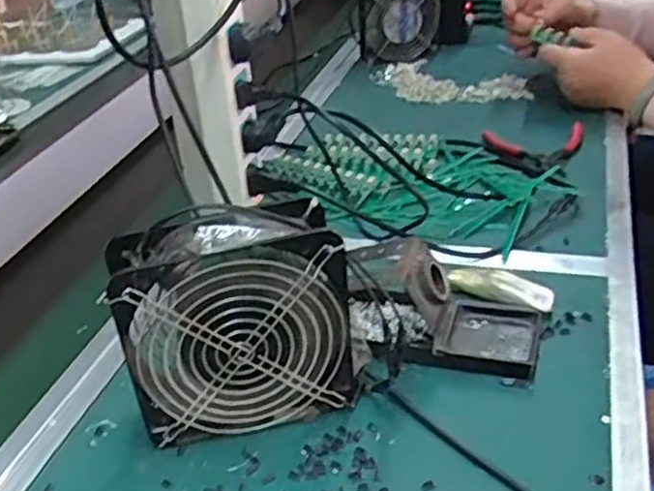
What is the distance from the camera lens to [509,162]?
84.4cm

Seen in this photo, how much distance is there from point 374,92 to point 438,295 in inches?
23.03

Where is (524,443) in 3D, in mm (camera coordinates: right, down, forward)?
(128, 130, 482)

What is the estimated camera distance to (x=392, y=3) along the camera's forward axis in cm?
111.8

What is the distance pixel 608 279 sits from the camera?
2.104 feet

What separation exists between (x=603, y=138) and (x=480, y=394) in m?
0.463

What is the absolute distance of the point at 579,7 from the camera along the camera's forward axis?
1038 mm

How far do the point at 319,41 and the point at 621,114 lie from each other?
1.636ft

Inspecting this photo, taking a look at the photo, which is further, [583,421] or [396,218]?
[396,218]

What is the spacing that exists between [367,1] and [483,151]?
0.376 meters

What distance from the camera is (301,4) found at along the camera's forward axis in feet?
4.860

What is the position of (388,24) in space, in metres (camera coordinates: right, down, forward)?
(0.086, -0.324, 1.132)

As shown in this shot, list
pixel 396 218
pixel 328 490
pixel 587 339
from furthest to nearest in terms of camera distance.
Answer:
1. pixel 396 218
2. pixel 587 339
3. pixel 328 490

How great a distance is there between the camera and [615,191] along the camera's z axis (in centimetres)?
76.3

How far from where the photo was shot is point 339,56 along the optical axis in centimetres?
118.2

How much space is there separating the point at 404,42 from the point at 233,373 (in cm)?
80.4

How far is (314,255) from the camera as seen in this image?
451mm

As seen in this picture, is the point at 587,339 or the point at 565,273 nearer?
the point at 587,339

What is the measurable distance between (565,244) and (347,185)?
225 mm

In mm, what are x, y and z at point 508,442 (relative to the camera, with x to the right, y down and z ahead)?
(118, 130, 483)

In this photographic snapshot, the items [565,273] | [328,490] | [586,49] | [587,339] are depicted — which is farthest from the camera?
[586,49]

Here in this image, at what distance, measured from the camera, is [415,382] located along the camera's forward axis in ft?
1.780
